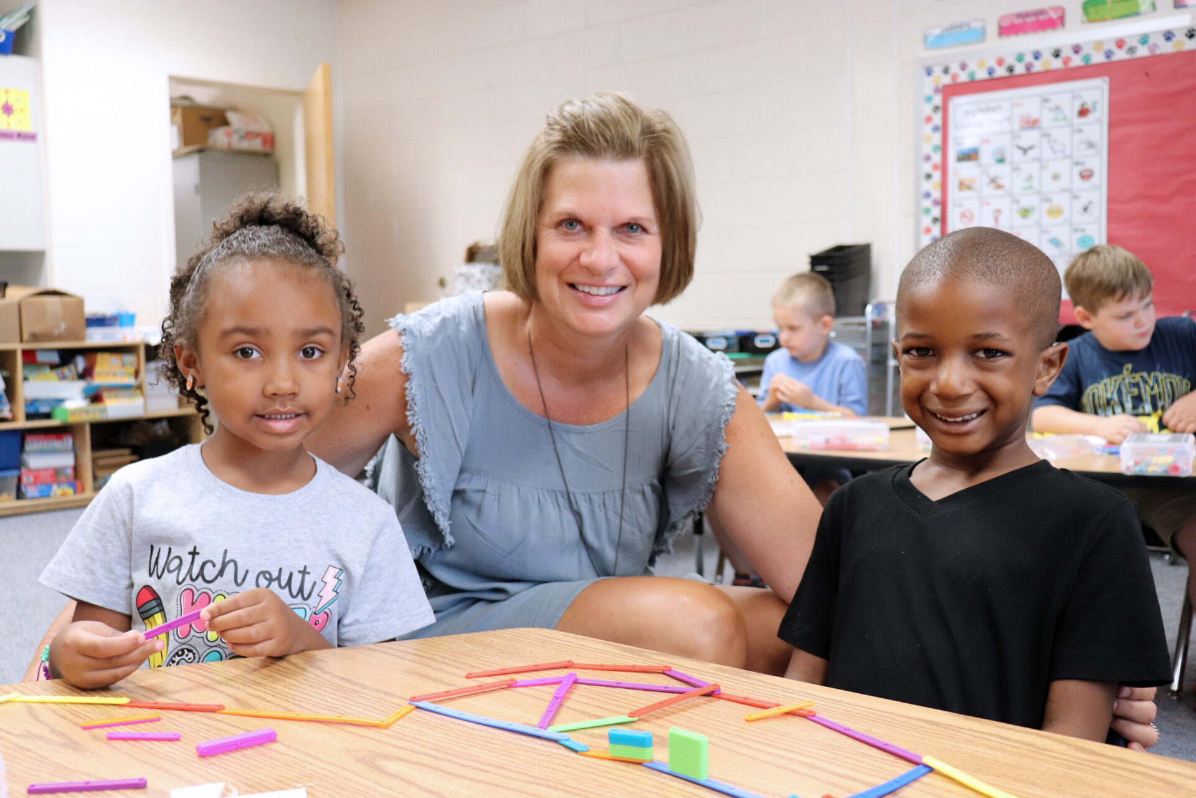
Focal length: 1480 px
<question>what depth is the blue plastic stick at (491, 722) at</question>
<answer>about 985 mm</answer>
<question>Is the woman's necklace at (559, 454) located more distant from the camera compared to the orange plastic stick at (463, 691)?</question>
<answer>yes</answer>
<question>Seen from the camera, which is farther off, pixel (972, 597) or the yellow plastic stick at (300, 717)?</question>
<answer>pixel (972, 597)</answer>
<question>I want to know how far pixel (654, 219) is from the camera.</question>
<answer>about 1582 mm</answer>
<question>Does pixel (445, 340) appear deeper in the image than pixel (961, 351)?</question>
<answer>yes</answer>
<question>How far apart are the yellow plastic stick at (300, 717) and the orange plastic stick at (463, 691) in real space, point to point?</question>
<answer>about 114 mm</answer>
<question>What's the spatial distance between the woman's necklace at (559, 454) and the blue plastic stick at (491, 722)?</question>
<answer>about 673 mm</answer>
